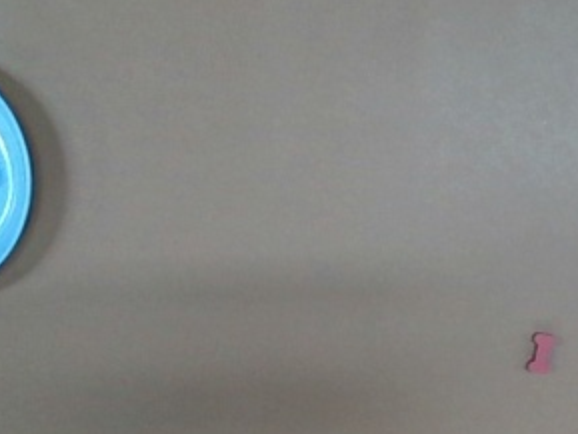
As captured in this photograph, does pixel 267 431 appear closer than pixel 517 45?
No

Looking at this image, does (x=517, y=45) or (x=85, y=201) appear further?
(x=85, y=201)

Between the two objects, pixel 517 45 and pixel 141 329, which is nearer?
pixel 517 45

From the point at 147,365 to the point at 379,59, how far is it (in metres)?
0.31

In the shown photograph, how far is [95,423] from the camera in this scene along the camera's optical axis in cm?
66.5

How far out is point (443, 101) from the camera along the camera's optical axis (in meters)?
0.60

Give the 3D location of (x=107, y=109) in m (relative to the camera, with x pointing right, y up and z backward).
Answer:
(-0.143, 0.085, -0.649)

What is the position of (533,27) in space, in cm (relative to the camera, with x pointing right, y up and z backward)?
(18.6, 14.4, -58.5)

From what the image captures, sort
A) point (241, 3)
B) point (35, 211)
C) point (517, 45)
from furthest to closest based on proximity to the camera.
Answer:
point (35, 211)
point (241, 3)
point (517, 45)

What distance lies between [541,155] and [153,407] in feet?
1.24

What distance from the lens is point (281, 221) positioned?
0.63 metres

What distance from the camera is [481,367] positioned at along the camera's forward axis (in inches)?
23.72

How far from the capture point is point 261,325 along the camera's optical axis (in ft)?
2.08

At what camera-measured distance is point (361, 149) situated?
613mm

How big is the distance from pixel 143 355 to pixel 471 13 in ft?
1.25

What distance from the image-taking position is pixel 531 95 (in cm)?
58.7

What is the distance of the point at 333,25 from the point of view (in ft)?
2.01

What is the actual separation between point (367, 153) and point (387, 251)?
0.08 metres

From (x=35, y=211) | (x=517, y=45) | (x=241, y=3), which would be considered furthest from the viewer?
(x=35, y=211)

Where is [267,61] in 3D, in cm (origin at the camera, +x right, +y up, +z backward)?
(-1.5, 12.1, -62.3)

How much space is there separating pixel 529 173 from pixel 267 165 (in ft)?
0.68

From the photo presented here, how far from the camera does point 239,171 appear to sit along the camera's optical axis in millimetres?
632

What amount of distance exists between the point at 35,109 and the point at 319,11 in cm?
24.3
